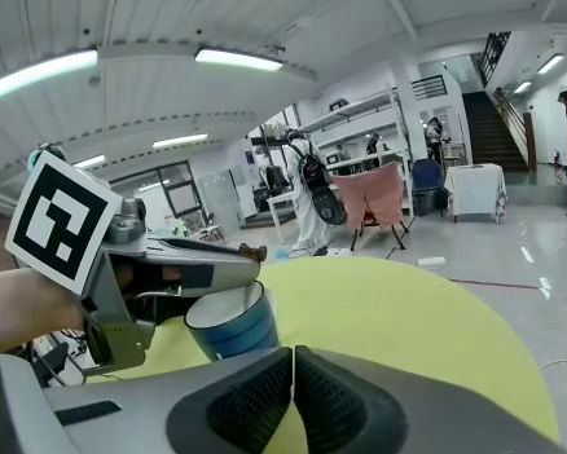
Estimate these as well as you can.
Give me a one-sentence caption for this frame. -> A hand-held gripper with a square black-and-white marker works over a round yellow tabletop in a large indoor workspace.
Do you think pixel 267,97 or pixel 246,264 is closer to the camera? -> Pixel 246,264.
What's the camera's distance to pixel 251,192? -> Approx. 5.57 m.
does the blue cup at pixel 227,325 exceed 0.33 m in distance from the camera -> No.
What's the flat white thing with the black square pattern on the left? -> It's a fiducial marker tag attached to a gripper.
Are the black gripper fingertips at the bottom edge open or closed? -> Closed, or nearly so
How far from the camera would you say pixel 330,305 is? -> Approx. 0.27 m.
